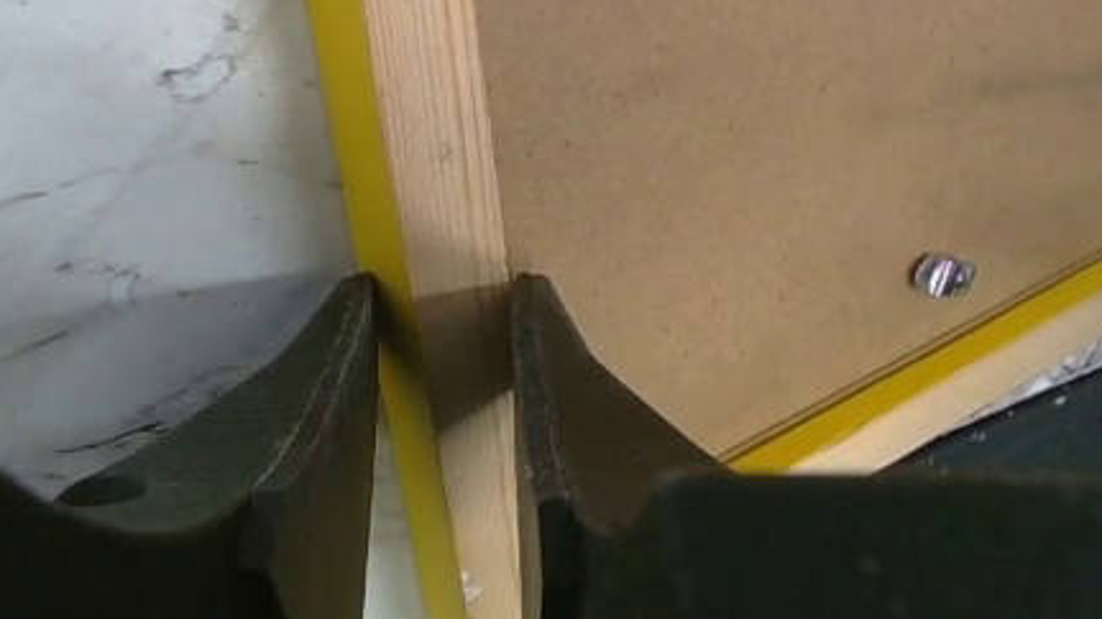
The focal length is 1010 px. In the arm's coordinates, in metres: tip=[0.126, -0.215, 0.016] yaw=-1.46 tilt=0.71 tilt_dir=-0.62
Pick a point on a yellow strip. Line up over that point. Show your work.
Yellow strip: at (441, 581)
Going straight down, the gripper lands at: (446, 297)
Gap right in the image: about -0.002 m
Gap up in the image: about -0.053 m
Image right, in the arm's axes = (cos(yaw), sin(yaw)) = (cos(-1.46), sin(-1.46)) = (0.111, -0.994)
Image up, in the arm's axes = (-sin(yaw), cos(yaw)) = (0.994, 0.111)
Move = gap right * image right + gap up * image up = -0.002 * (0.111, -0.994) + (-0.053) * (0.994, 0.111) = (-0.053, -0.004) m
Goal = tip + move = (0.126, -0.215) + (-0.053, -0.004) = (0.073, -0.219) m
Distance to move = sqrt((-0.053)^2 + (-0.004)^2) = 0.053 m
Lined up before the move (within 0.02 m)? 0.053 >= 0.02, so no
